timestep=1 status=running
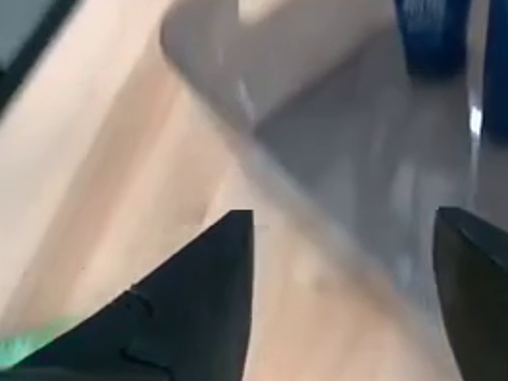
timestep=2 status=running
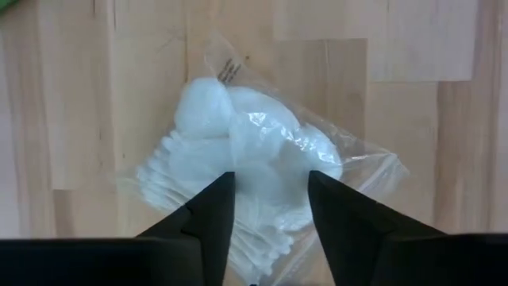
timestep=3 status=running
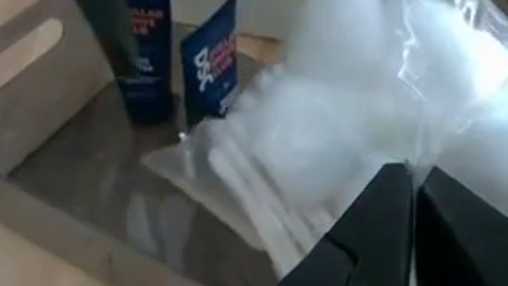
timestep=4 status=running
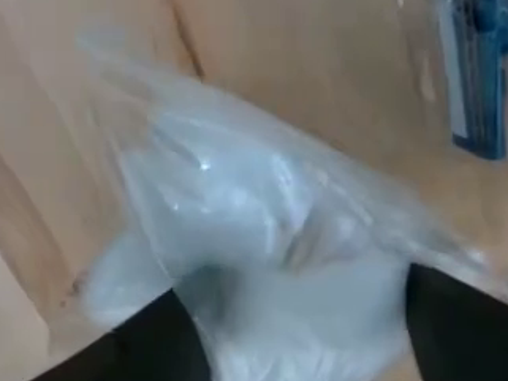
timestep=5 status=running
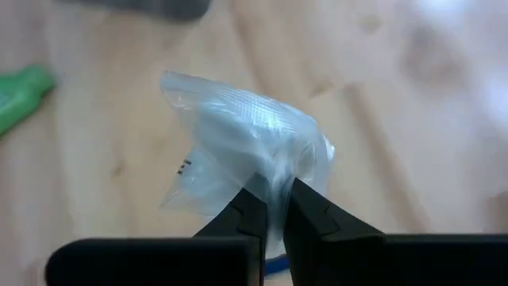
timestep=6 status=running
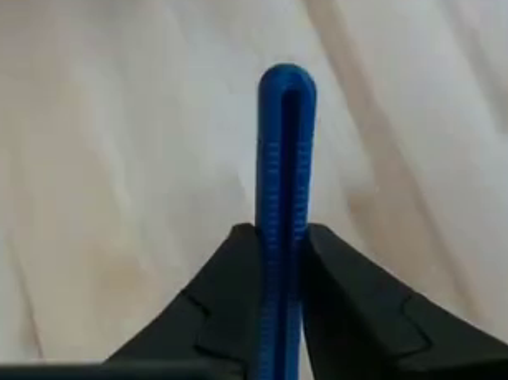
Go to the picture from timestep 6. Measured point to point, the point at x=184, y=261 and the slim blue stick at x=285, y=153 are 102 millimetres apart.
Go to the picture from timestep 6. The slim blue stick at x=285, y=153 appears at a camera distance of 95 millimetres.
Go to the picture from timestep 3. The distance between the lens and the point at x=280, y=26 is 410 millimetres.
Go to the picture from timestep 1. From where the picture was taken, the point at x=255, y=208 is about 279 millimetres away.
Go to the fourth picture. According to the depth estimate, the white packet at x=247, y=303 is 110 millimetres from the camera.
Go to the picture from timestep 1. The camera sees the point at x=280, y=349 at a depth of 245 millimetres.
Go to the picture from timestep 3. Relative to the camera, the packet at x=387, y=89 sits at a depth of 122 millimetres.
